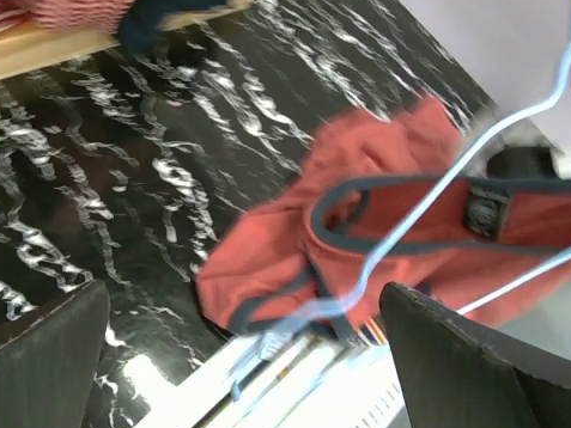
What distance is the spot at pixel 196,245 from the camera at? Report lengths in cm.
About 48.8 cm.

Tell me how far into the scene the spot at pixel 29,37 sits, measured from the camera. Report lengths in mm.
About 464 mm.

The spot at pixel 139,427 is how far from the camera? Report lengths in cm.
About 39.3 cm.

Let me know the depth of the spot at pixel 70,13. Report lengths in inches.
About 16.6 in.

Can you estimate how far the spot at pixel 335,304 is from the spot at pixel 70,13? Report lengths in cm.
About 36.9 cm.

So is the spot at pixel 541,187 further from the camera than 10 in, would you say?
Yes.

